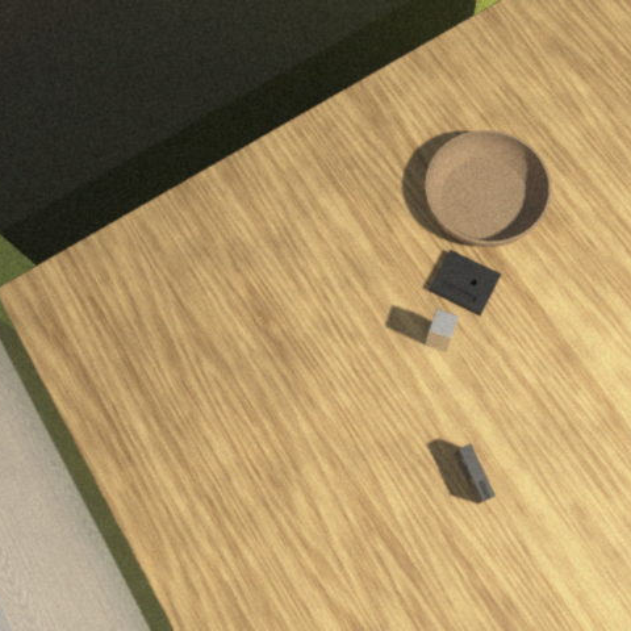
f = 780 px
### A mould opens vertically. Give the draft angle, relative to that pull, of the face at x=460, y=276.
About 90°

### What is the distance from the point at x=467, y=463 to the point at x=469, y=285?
About 211mm

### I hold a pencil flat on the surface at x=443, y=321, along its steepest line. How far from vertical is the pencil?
About 90°

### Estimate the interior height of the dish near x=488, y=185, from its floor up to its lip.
About 33mm

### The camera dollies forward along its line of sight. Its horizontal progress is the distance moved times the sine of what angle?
About 18°

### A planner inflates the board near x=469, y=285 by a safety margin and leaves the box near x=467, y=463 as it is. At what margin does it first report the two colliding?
About 154mm

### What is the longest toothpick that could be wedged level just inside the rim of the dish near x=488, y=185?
About 142mm

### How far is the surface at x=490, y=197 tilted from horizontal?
About 0°

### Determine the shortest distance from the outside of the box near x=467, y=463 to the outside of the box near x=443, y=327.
About 111mm

